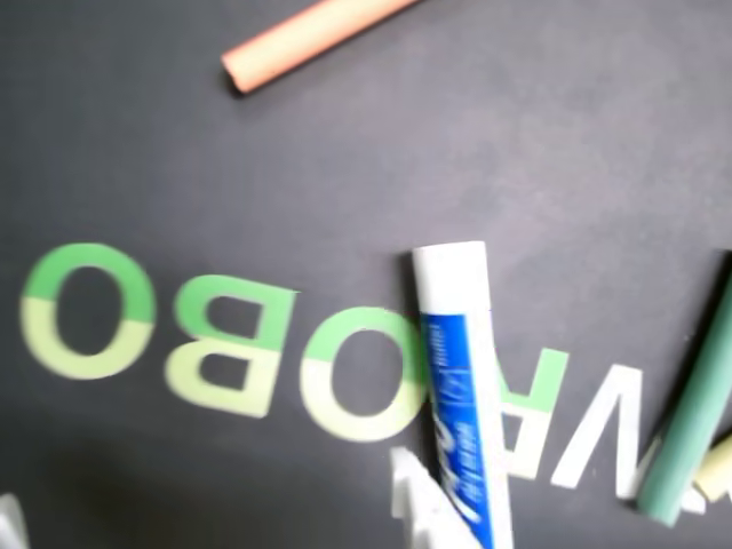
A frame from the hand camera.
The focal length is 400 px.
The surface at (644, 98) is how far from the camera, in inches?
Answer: 4.5 inches
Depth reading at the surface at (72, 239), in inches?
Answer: 4.6 inches
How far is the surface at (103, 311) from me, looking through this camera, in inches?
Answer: 4.7 inches
